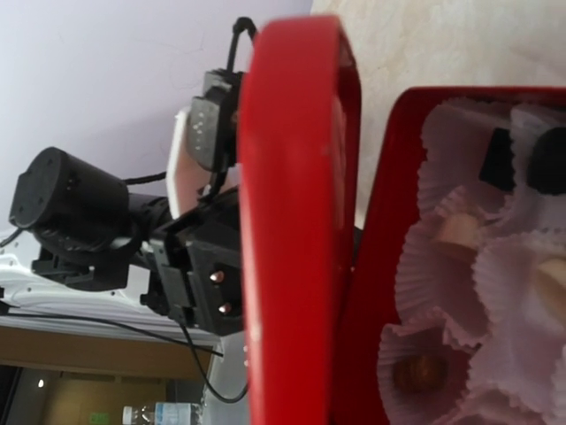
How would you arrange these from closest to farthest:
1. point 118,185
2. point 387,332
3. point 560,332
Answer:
point 560,332 < point 387,332 < point 118,185

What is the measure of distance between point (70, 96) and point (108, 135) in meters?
0.09

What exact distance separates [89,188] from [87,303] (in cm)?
31.3

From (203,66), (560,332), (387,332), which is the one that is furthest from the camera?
(203,66)

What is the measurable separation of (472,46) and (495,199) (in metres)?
0.10

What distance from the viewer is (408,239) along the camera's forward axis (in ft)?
0.81

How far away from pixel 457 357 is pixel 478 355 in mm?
27

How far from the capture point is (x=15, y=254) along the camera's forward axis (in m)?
0.38

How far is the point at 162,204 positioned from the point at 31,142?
49.9 centimetres

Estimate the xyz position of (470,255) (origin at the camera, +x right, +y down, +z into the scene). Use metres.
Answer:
(0.096, 0.021, 0.214)

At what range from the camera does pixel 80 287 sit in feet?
1.15

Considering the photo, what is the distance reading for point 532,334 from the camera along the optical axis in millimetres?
186

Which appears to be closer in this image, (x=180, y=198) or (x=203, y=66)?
(x=180, y=198)

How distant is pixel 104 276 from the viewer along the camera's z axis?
0.34 meters

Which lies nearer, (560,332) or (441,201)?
(560,332)

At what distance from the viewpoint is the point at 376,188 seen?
0.770ft

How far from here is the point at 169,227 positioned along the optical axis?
252mm

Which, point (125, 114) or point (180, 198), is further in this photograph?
point (125, 114)

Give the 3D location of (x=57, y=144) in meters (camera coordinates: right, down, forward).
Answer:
(-0.361, -0.111, 0.690)

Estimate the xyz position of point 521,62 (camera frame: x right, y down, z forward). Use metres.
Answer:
(0.126, -0.078, 0.212)

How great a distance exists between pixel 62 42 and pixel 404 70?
49.3cm

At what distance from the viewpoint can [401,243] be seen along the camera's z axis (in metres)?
0.25

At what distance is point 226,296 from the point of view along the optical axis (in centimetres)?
24.6
